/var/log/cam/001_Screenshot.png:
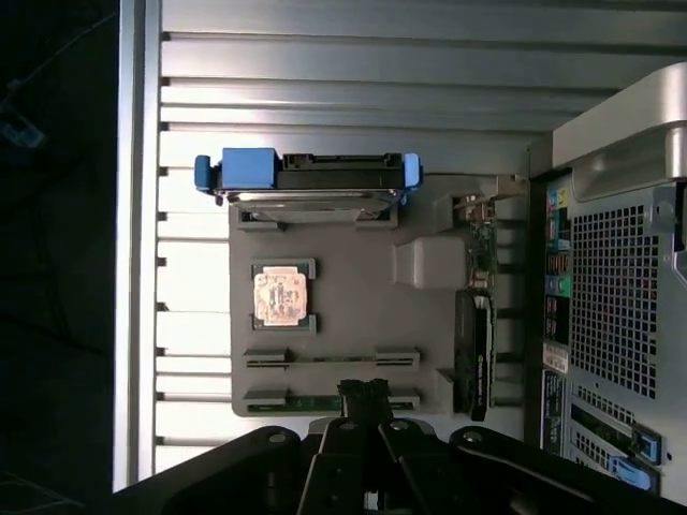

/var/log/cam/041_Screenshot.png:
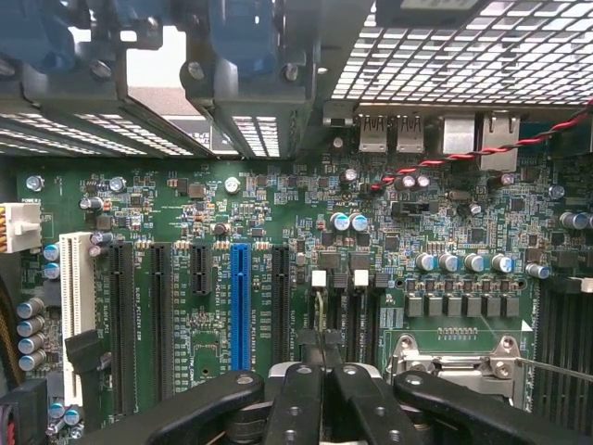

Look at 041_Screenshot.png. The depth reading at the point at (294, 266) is 0.191 m.
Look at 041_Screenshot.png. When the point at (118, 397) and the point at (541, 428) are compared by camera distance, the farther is the point at (118, 397).
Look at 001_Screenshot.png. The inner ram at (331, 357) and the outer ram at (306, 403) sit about 0.043 m from each other.
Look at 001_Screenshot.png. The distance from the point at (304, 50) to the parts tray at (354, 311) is 0.232 m.
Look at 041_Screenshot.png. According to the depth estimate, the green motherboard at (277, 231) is 0.190 m from the camera.
